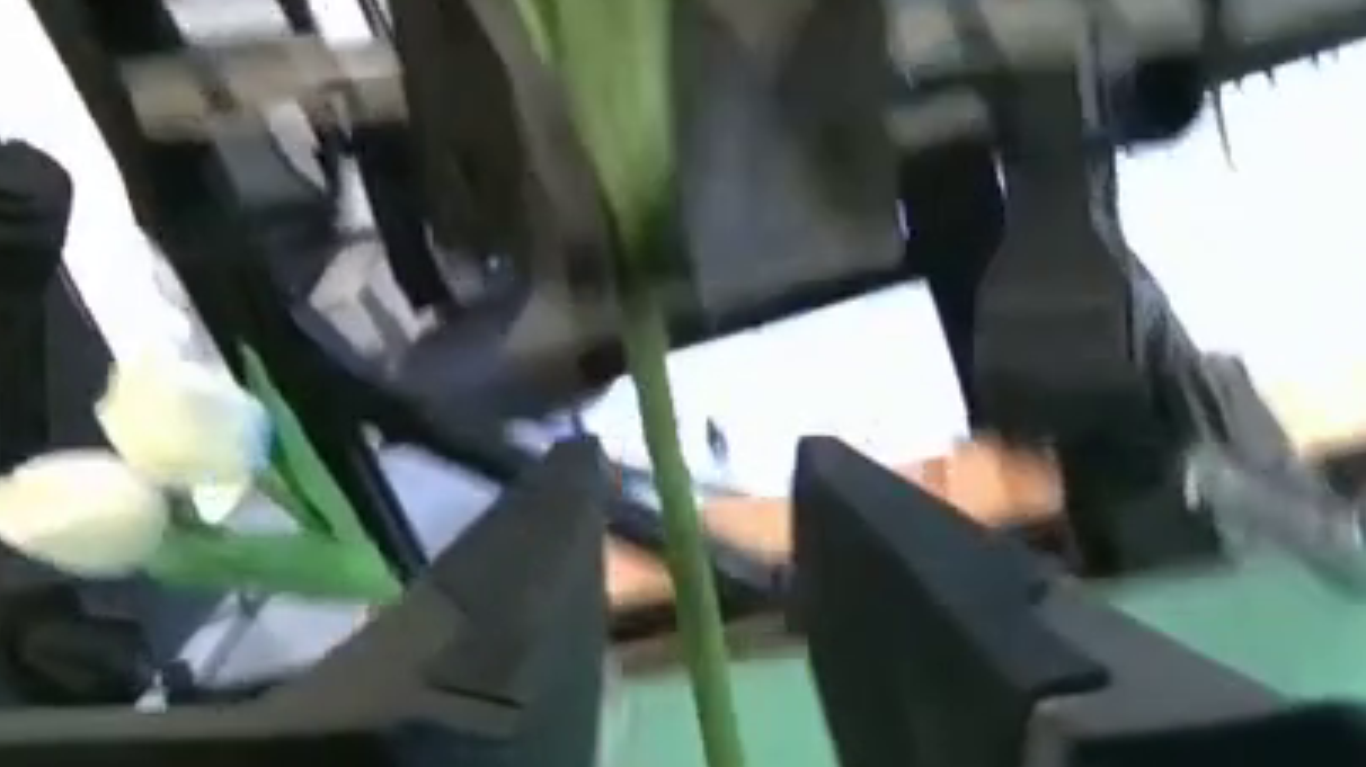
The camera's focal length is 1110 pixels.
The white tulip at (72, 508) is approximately 0.043 m in width.
